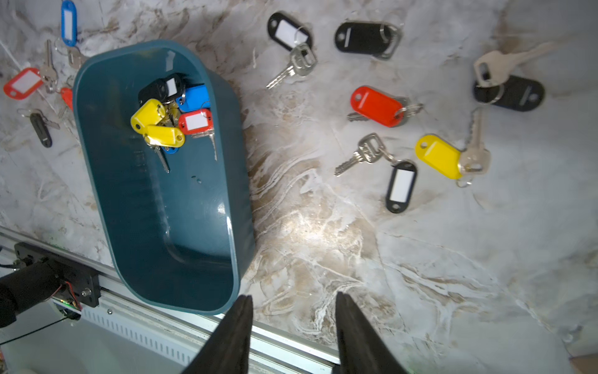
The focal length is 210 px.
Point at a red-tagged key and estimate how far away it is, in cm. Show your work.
Pixel: (372, 104)
Opposite edges: (351, 94), (402, 118)
Apparent span = √((402 - 351)² + (118 - 94)²) = 56 px
True span ≈ 5.1 cm
Depth = focal length · true span / apparent span = 210 · 5.1 / 56 = 19.1 cm
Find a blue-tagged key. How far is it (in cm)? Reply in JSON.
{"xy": [194, 102], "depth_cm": 23.5}
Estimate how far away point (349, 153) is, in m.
0.212
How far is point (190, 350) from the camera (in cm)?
33.9
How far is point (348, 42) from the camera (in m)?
0.188
